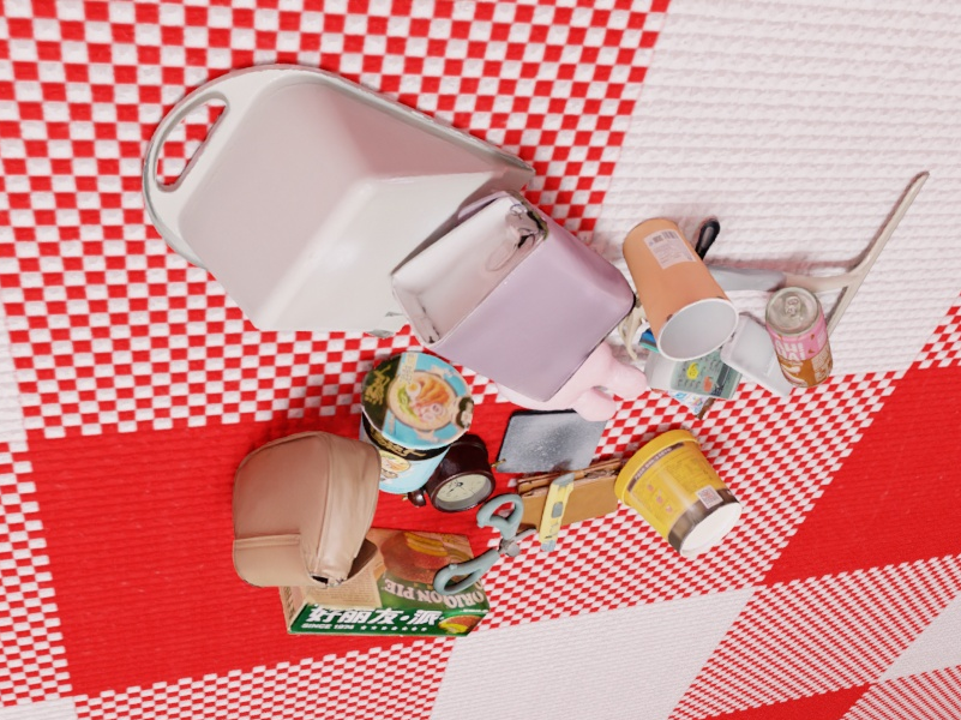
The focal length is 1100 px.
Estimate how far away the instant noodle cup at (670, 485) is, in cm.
130.8
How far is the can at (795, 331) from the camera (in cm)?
115.5
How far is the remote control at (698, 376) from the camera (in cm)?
119.5
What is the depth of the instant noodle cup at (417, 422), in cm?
108.8
